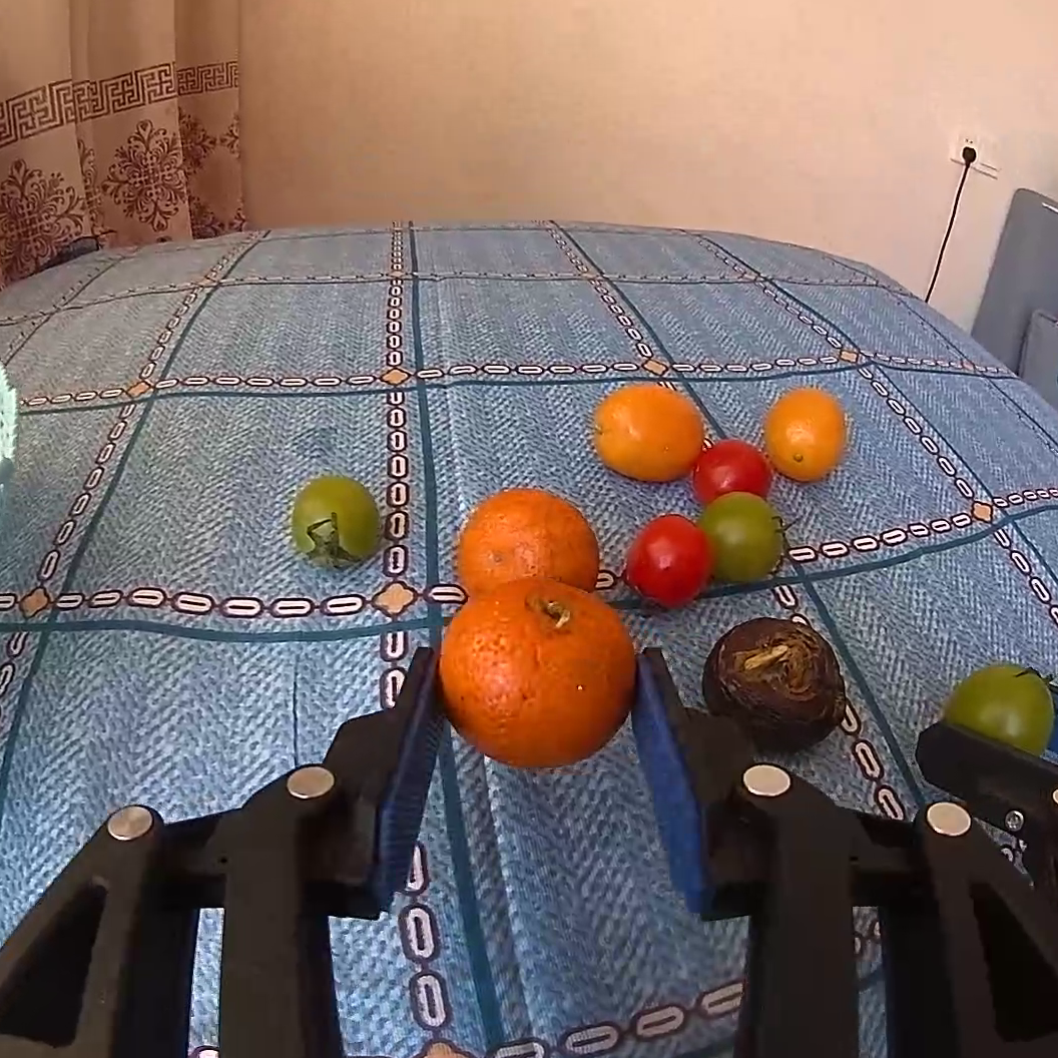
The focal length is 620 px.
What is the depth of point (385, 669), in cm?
16.2
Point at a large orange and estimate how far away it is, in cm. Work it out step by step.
Location: (537, 658)
Opposite edges: (439, 673), (634, 673)
Size in the image = 634 − 439 = 195 px
True size ≈ 3.6 cm
Depth = focal length × true size ÷ size in the image = 620 × 3.6 ÷ 195 = 11.4 cm
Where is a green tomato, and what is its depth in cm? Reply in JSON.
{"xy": [337, 513], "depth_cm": 17.7}
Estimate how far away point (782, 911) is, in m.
0.06
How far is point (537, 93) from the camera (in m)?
0.90
